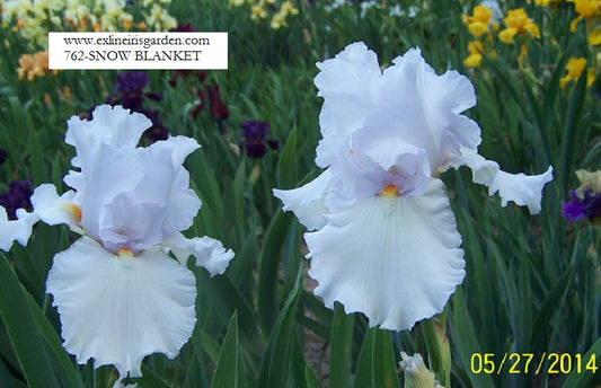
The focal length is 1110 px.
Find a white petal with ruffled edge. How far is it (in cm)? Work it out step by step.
Position in the image: (389, 257)
Edges: (309, 271), (459, 246)
Span in the image = √((459 − 309)² + (271 − 246)²) = 152 px
Physical span ≈ 8.6 cm
Distance from the camera = focal length × physical span ÷ span in the image = 1110 × 8.6 ÷ 152 = 62.8 cm
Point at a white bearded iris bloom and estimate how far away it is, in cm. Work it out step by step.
Position in the image: (394, 185)
Edges: (385, 327), (400, 56)
Span in the image = √((400 − 385)² + (327 − 56)²) = 271 px
Physical span ≈ 15.7 cm
Distance from the camera = focal length × physical span ÷ span in the image = 1110 × 15.7 ÷ 271 = 64.3 cm
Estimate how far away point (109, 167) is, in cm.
65.9
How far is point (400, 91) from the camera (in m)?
0.643
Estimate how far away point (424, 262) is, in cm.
62.2
